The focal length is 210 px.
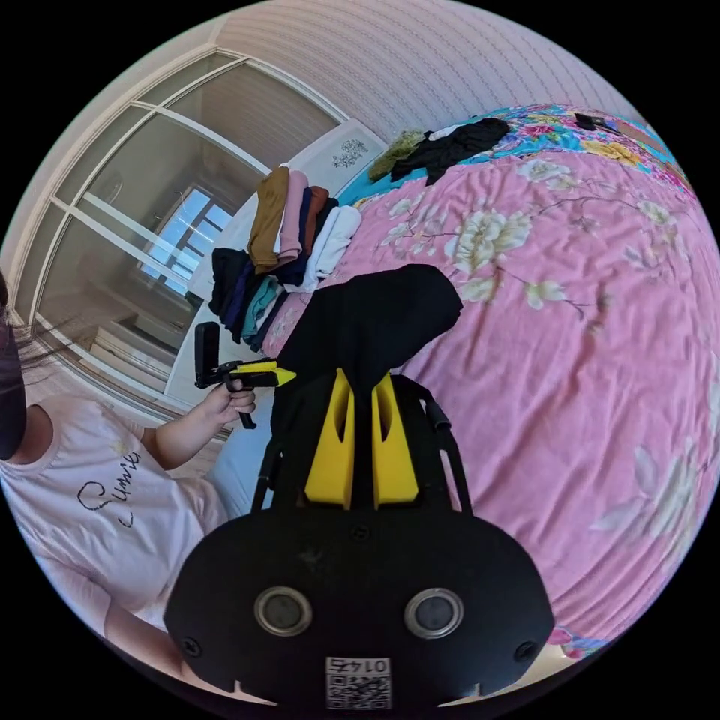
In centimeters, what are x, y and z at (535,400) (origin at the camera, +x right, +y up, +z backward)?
(15.7, -3.0, -14.4)

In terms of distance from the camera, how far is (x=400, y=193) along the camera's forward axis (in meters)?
0.52

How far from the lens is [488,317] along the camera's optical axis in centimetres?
20.2

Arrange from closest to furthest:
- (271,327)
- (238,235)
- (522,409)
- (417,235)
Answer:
(522,409) → (417,235) → (271,327) → (238,235)

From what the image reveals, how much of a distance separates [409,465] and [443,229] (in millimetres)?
428

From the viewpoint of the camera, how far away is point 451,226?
32.4 cm

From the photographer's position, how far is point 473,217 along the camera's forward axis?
11.35 inches

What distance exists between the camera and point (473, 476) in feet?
0.52

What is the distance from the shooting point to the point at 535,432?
0.443 feet

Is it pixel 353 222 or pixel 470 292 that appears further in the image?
pixel 353 222

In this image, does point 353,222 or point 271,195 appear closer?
point 271,195

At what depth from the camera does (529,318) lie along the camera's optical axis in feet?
0.55

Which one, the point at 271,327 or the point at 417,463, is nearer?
the point at 417,463

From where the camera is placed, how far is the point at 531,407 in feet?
0.48

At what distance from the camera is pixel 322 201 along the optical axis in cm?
51.9

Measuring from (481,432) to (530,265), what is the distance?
0.685 feet

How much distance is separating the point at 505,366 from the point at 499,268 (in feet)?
0.45

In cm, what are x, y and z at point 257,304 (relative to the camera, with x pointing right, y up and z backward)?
(-36.6, 23.0, -70.3)

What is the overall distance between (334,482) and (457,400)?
0.573ft

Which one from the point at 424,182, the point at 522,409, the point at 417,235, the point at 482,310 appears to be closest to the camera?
the point at 522,409

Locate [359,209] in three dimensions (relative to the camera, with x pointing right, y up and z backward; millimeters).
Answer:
(9, 617, -694)

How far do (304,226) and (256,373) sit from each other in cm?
47.2
